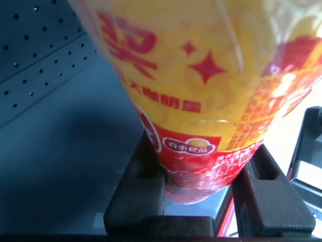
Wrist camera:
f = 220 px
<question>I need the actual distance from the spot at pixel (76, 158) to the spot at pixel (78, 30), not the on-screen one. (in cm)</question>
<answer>18.1cm</answer>
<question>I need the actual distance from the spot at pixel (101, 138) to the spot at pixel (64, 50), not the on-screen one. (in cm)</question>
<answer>13.4cm</answer>
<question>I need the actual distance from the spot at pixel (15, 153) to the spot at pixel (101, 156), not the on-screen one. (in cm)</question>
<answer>9.2cm</answer>
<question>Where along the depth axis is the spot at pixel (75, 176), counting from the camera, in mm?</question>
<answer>251mm</answer>
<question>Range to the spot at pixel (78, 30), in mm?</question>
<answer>320mm</answer>
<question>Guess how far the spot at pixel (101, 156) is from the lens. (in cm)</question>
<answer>27.0cm</answer>
